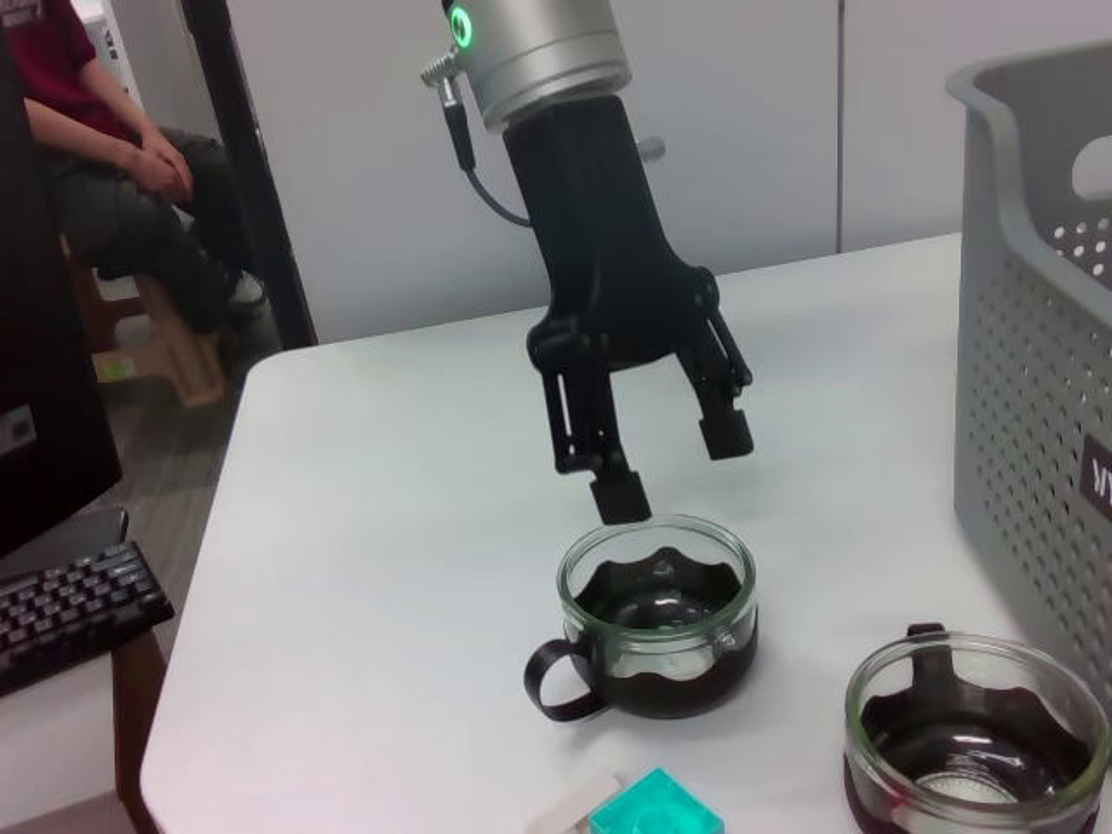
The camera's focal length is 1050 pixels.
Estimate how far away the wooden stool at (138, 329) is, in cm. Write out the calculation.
Actual size: about 21.7 cm
Endpoints: (119, 379), (157, 282)
Apparent size = sqrt((157 - 119)^2 + (379 - 282)^2) = 104 px
Depth = focal length * actual size / apparent size = 1050 * 21.7 / 104 = 219.1 cm
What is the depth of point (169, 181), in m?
2.098
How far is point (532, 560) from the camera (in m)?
0.483
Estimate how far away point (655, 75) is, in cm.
68.4
